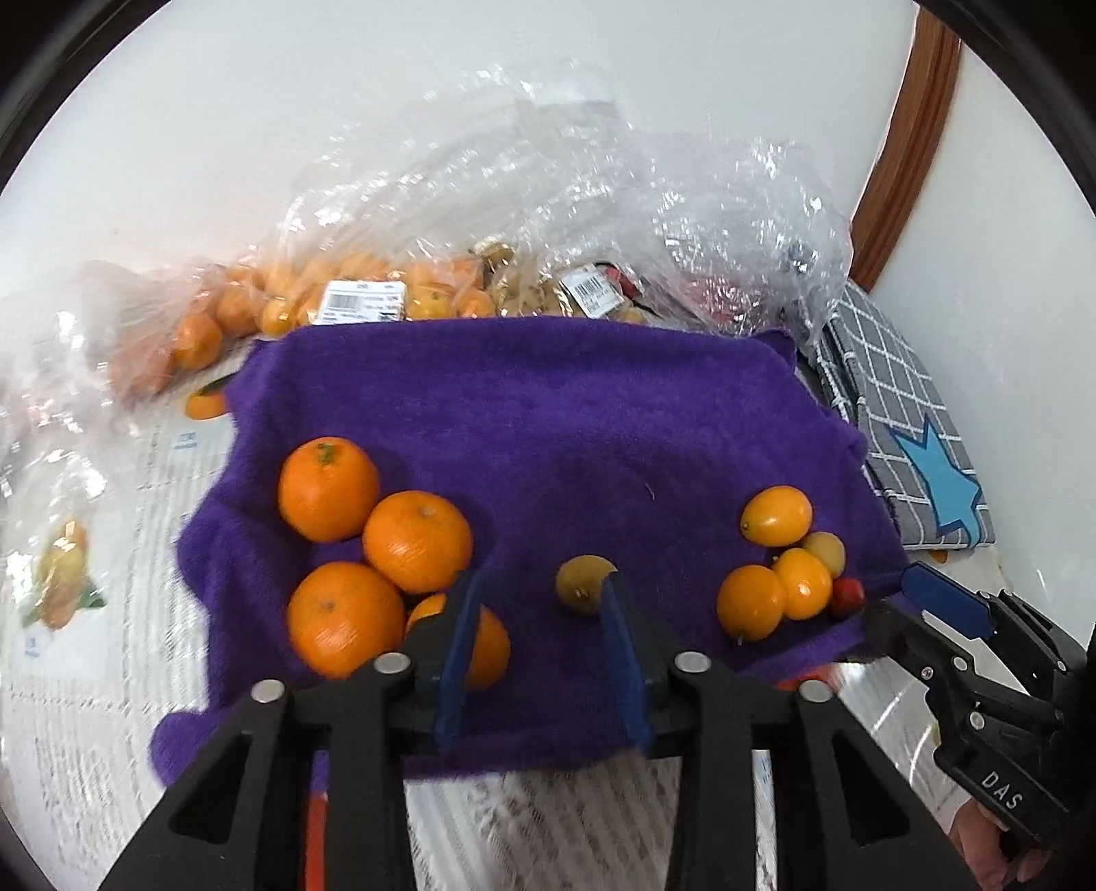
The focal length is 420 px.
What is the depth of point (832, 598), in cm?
17.2
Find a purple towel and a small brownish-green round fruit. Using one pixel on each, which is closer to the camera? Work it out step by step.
Purple towel: at (625, 443), depth ≈ 22.8 cm
Small brownish-green round fruit: at (580, 576), depth ≈ 15.6 cm
Depths: 15.6 < 22.8
Closer to the camera: small brownish-green round fruit
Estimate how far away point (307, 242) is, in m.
0.226
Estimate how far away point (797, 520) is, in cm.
18.4
